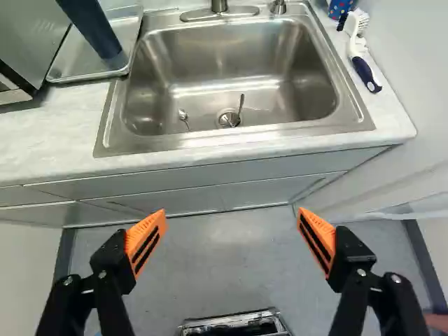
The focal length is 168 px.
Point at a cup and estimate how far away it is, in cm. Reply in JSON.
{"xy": [90, 30], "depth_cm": 37.2}
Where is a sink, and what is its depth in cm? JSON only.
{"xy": [239, 53], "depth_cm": 56.3}
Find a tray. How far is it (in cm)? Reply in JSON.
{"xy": [77, 58], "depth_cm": 46.1}
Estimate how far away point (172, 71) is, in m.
0.59
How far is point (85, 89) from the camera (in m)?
0.45
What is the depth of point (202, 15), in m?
0.52
